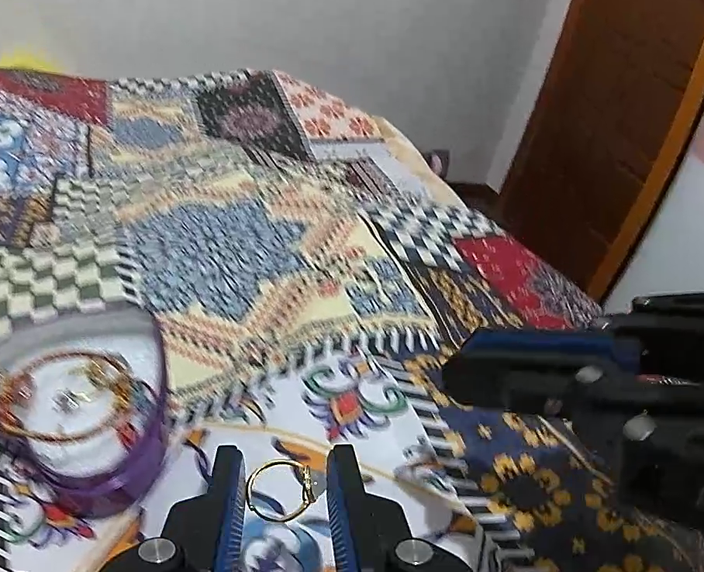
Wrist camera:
closest to cam between the surface at (218, 479) and the surface at (229, 280)?
surface at (218, 479)
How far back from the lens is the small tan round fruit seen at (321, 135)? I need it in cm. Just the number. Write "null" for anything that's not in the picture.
null
quick q: the surface at (7, 47) under 40 cm from the cam?
nope
